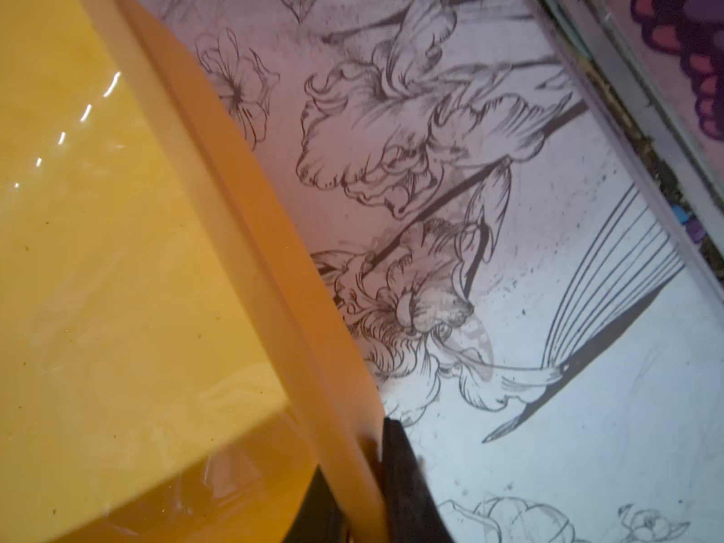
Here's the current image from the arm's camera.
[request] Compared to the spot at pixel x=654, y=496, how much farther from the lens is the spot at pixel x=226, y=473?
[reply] Approx. 3.5 centimetres.
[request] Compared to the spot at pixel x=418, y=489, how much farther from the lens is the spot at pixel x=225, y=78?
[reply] Approx. 9.4 centimetres.
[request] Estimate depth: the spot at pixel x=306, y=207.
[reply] Approx. 15.6 centimetres.
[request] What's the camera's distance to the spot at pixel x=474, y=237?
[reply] Approx. 14.0 centimetres.
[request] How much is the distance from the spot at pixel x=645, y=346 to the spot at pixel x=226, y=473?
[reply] Approx. 20.7 centimetres.
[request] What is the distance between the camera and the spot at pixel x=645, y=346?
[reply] Approx. 12.7 centimetres.
